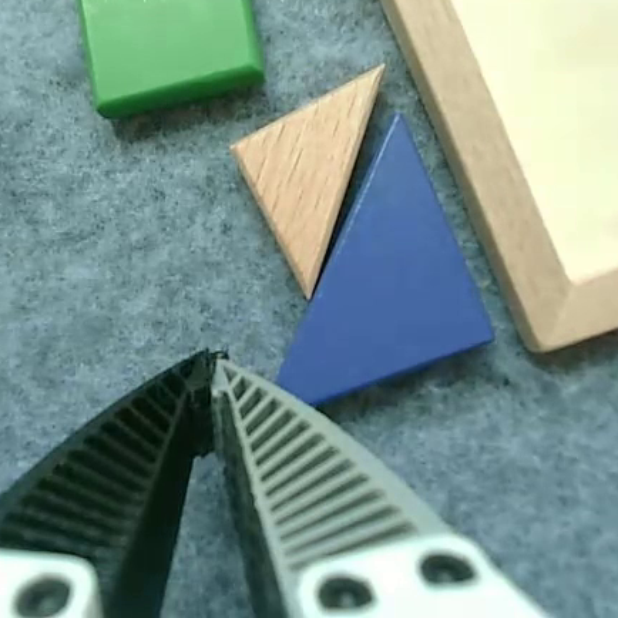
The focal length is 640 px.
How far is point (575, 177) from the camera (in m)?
0.12
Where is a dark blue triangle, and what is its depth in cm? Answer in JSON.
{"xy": [392, 278], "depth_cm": 12.0}
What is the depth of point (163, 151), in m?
0.14
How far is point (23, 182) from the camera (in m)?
0.14
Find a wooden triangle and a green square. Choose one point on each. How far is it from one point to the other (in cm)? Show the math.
Wooden triangle: pixel (309, 170), depth ≈ 12.4 cm
Green square: pixel (167, 19), depth ≈ 12.9 cm
Difference across the image ≈ 4.2 cm
Depth difference = 12.9 - 12.4 = 0.5 cm
Straight-line distance = √(difference across the image² + depth difference²) = √(4.2² + 0.5²) = 4.2 cm
